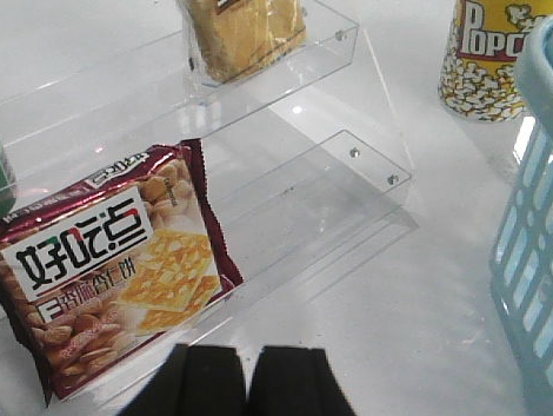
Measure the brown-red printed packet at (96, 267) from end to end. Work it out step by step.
Real size ≈ 13.2 cm
Opposite edges: (10, 320), (207, 201)
Size in pixels = sqrt((207 - 10)^2 + (320 - 201)^2) = 230 px
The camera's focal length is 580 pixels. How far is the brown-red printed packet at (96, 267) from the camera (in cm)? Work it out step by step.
Depth = focal length * real size / size in pixels = 580 * 13.2 / 230 = 33.3 cm
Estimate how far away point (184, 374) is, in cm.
10.2
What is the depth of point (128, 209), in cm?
32.2
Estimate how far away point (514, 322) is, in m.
0.389
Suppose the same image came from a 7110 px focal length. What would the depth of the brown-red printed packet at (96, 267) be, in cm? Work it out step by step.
Depth = focal length * real size / size in pixels = 7110 * 13.2 / 230 = 408.1 cm
